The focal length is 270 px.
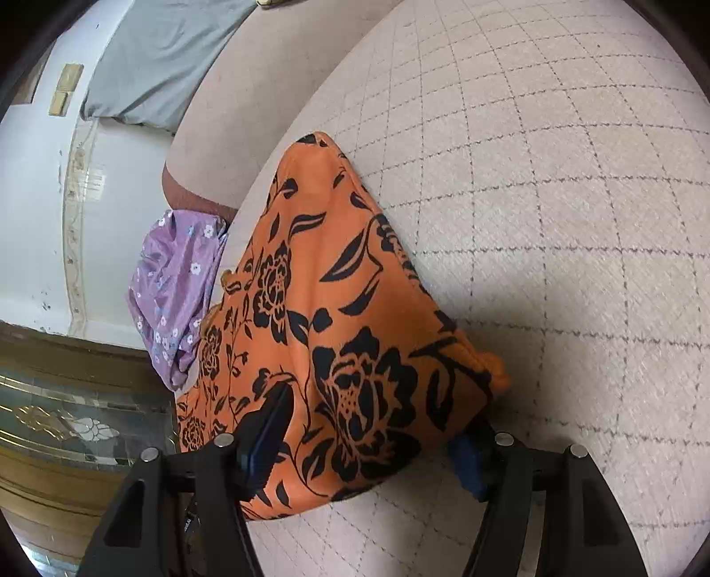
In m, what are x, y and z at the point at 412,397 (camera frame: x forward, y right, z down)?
(0.090, 0.018, 0.030)

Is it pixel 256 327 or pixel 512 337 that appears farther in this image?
pixel 256 327

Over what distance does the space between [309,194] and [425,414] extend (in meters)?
0.160

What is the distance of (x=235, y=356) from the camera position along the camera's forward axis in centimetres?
23.3

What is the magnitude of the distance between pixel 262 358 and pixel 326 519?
0.133m

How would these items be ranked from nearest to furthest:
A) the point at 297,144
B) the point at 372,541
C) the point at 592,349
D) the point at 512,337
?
the point at 592,349, the point at 512,337, the point at 372,541, the point at 297,144

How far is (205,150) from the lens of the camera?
38.8 centimetres

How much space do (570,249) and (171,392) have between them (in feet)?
4.430

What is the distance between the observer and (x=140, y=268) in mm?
594

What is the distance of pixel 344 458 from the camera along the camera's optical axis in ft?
0.381

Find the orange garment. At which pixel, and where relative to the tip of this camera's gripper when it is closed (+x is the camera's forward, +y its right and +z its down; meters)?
[337, 289], offset (0.000, -0.012, -0.047)

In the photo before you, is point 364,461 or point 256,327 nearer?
point 364,461

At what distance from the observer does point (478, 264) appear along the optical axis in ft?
0.375

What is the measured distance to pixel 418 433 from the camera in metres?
0.088

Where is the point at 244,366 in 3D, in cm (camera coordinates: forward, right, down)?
(21.5, -9.9, 4.7)

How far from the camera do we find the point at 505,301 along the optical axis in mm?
102

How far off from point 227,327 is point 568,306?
28.8 cm

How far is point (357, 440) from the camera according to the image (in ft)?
0.341
